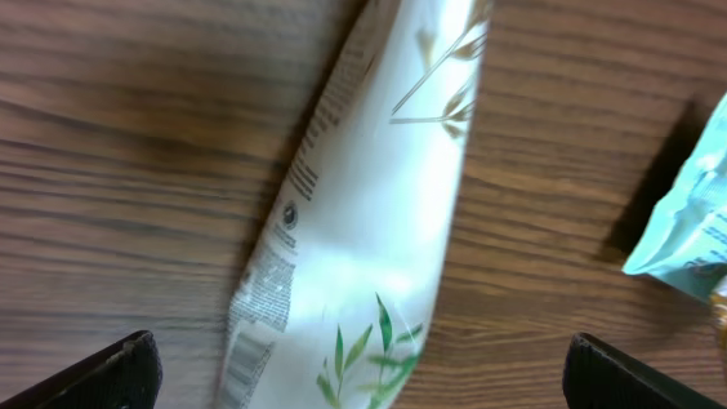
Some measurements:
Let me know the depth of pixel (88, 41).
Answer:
12.8 cm
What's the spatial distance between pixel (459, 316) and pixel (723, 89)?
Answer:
16.8 cm
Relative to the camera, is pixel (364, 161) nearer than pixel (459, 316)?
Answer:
yes
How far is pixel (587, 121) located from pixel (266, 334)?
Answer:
16.0 cm
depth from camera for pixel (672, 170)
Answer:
20.3 cm
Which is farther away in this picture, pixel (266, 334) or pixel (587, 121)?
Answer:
pixel (587, 121)
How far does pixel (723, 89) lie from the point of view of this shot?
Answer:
20.1 cm
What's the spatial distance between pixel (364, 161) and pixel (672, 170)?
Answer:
17.7 cm
